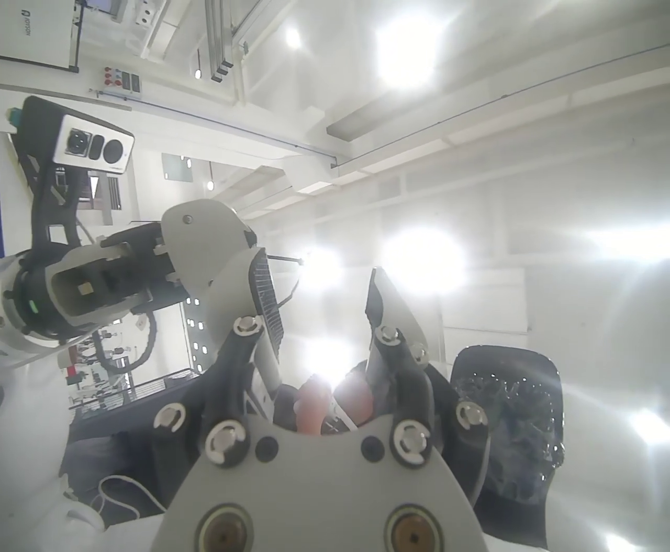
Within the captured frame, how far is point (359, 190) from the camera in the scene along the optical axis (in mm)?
7160

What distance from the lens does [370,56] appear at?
4673 millimetres

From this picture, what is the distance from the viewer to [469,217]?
215.67 inches

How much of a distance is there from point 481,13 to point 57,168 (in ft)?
19.877

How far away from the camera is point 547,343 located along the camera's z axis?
399.6cm

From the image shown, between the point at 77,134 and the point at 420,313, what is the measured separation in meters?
6.920

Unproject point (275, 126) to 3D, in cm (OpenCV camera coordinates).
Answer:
(-109.6, -325.2, 535.0)

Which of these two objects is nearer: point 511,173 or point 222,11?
point 222,11

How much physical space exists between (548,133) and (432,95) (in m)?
2.385

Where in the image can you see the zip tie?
(285, 257)

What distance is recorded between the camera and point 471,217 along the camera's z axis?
17.845 feet

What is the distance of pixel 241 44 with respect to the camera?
427.9 cm

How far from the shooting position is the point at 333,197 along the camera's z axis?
7.416 m

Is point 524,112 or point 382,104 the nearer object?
point 524,112

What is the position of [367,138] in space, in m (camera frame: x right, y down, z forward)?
(1.108, -3.671, 6.593)

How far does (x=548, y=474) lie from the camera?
0.282 m

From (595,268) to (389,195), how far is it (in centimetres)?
462.1

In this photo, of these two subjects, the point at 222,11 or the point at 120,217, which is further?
the point at 120,217
